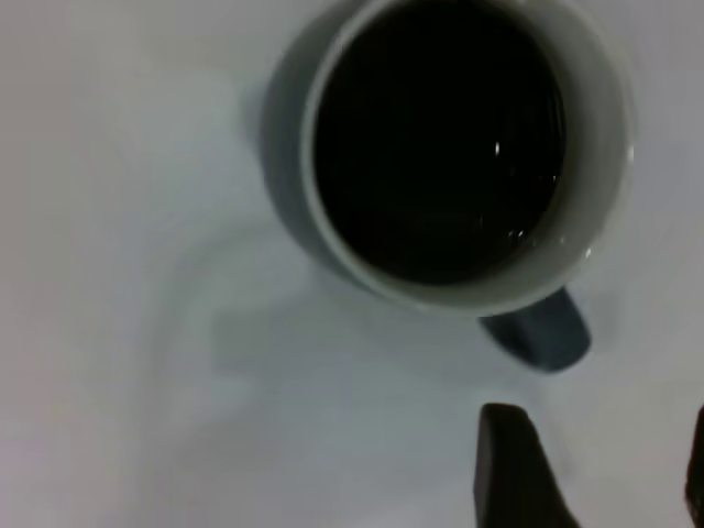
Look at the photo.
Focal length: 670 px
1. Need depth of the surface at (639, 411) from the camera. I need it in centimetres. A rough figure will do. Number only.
28
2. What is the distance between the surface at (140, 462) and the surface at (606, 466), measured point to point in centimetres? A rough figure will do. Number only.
19
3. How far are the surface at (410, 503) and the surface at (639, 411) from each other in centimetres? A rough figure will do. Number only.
10
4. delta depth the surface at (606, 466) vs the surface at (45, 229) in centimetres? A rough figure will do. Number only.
5
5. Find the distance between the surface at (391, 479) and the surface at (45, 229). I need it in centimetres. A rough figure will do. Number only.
16
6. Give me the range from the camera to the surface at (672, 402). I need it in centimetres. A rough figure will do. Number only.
28
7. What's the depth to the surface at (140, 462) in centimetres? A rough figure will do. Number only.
25
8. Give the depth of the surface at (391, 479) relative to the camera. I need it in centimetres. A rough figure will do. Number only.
27
